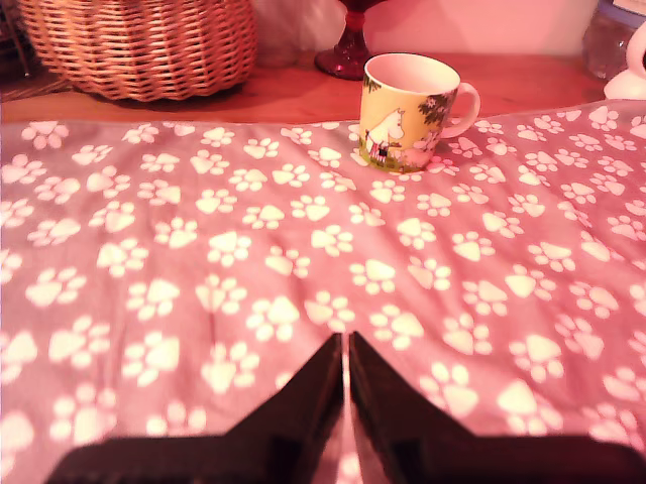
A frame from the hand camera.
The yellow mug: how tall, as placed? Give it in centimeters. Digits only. 7.7
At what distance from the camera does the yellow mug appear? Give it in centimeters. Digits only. 36.5
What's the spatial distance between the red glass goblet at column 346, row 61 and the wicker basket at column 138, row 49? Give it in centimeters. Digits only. 25.5
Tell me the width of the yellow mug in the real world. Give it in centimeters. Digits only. 11.1
